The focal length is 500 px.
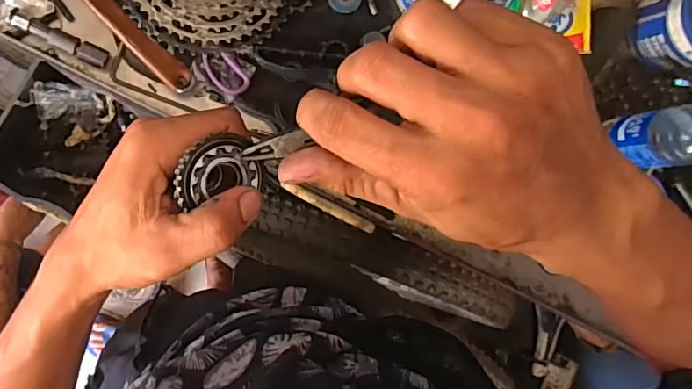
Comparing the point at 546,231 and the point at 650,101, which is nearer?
the point at 546,231

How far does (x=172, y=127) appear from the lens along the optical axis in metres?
0.248

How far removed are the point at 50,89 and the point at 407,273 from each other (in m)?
0.635

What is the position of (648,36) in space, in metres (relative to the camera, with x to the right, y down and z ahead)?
(0.358, -0.193, 0.643)

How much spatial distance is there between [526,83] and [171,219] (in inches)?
6.47

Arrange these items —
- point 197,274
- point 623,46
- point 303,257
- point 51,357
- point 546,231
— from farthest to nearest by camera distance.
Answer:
point 197,274
point 303,257
point 623,46
point 51,357
point 546,231

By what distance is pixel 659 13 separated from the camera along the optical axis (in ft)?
2.033

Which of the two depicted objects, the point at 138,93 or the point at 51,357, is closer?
the point at 51,357

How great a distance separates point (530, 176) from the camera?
0.205m

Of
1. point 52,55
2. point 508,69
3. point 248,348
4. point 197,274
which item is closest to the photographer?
point 508,69

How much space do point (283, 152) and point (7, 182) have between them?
680 millimetres

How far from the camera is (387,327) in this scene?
1.822 ft

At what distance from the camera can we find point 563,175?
215 mm

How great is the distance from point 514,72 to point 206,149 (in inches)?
5.59

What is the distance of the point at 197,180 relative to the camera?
0.242 meters

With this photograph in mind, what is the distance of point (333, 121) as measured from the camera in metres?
0.206

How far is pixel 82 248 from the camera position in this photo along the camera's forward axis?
10.03 inches

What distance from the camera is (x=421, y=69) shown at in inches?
7.76

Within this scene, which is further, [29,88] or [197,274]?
[197,274]

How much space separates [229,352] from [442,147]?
1.027 ft

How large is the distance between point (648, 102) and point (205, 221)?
639 millimetres

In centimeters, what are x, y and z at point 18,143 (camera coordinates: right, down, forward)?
(-51.7, -7.8, 72.6)

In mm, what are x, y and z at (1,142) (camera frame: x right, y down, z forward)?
(-528, -77, 702)
